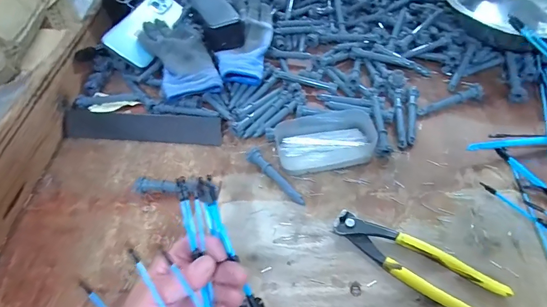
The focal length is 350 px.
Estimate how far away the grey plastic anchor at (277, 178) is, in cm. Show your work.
Edges: (250, 150), (301, 205)
True span ≈ 8.9 cm
Apparent span = √((301 - 250)² + (205 - 150)²) = 75 px
Depth = focal length · true span / apparent span = 350 · 8.9 / 75 = 41.5 cm
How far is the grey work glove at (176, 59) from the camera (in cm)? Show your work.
Edges: (158, 19), (193, 94)
True span ≈ 12.7 cm
Apparent span = √((193 - 158)² + (94 - 19)²) = 83 px
Depth = focal length · true span / apparent span = 350 · 12.7 / 83 = 53.6 cm
